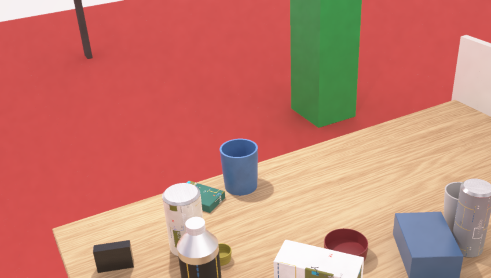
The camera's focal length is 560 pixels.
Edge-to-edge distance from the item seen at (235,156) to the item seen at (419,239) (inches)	11.6
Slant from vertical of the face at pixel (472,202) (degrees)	0
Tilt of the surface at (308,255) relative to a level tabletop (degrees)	0
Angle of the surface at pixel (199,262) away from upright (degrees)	0
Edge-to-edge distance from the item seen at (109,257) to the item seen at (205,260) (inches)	4.1
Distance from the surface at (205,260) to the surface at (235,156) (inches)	14.3
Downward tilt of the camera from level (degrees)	29
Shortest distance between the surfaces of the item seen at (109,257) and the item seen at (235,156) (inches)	10.1
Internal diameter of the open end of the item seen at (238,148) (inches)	2.8
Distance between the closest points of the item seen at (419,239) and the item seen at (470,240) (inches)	0.3
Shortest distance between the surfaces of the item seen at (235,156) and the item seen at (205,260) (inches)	9.2
